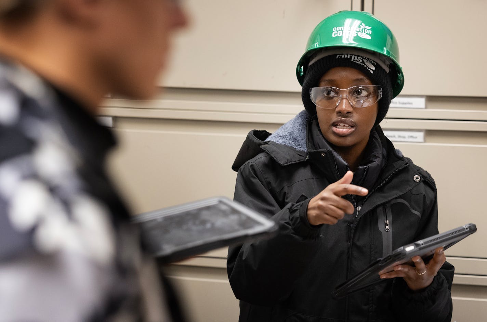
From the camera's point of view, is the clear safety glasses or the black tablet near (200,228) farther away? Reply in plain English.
Farther: the clear safety glasses
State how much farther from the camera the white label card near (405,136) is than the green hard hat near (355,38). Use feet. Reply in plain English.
by 1.0 feet
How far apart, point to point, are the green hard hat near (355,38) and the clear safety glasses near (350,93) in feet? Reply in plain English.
About 0.4 feet.
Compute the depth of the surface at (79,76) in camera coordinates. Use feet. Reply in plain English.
About 2.6 feet from the camera.
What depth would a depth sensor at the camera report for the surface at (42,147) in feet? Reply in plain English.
It's roughly 2.5 feet from the lens.
